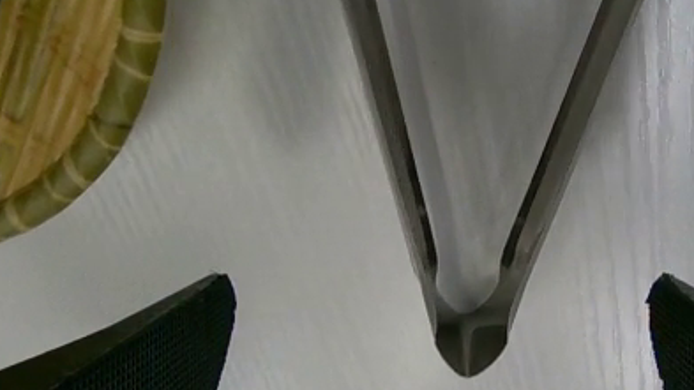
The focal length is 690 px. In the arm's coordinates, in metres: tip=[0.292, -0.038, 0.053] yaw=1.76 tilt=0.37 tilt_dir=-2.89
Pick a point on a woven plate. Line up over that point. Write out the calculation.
Woven plate: at (52, 80)
Spot straight below the gripper: (441, 196)
Offset right in the picture ≈ -0.085 m
Offset up in the picture ≈ 0.037 m
Picture right, in the arm's axes = (cos(yaw), sin(yaw)) = (cos(1.76), sin(1.76)) = (-0.188, 0.982)
Picture up, in the arm's axes = (-sin(yaw), cos(yaw)) = (-0.982, -0.188)
Move = offset right × picture right + offset up × picture up = -0.085 × (-0.188, 0.982) + 0.037 × (-0.982, -0.188) = (-0.020, -0.090) m
Goal = tip + move = (0.292, -0.038) + (-0.020, -0.090) = (0.272, -0.128) m
Distance to move = √((-0.020)² + (-0.090)²) = 0.092 m
Lined up before moving (within 0.02 m)? 0.092 ≥ 0.02, so no
